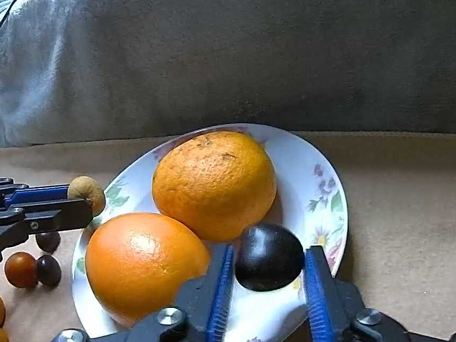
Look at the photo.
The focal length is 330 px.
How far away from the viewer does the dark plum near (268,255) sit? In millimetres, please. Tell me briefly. Close to 114 mm.
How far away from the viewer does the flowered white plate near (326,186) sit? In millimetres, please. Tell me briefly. Close to 186 mm.
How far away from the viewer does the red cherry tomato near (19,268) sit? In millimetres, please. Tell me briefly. Close to 209 mm.
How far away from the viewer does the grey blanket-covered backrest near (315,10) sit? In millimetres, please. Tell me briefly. Close to 170 mm.
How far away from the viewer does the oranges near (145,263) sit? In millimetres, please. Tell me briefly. Close to 134 mm.
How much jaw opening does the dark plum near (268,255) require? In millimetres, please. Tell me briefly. Close to 26 mm.
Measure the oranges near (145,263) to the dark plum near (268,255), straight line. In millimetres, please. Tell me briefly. Just about 58 mm.
